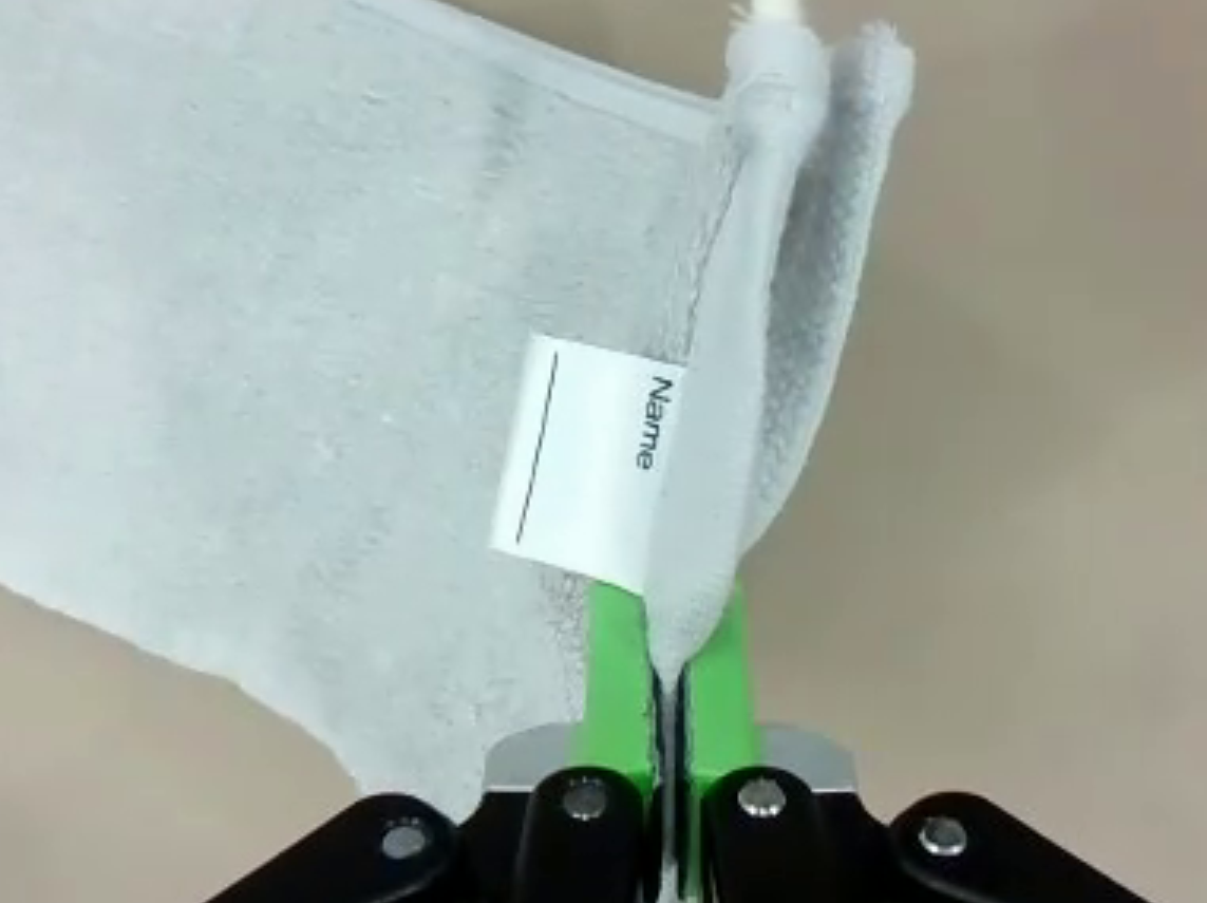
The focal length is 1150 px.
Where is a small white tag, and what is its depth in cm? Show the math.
Location: (578, 467)
Edge pixels: (564, 570), (608, 349)
Apparent size = sqrt((608 - 564)^2 + (570 - 349)^2) = 225 px
Physical size: about 2.8 cm
Distance = focal length * physical size / apparent size = 1150 * 2.8 / 225 = 14.3 cm
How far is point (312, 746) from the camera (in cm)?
29.3
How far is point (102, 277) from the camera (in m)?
0.262
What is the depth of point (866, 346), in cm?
28.7
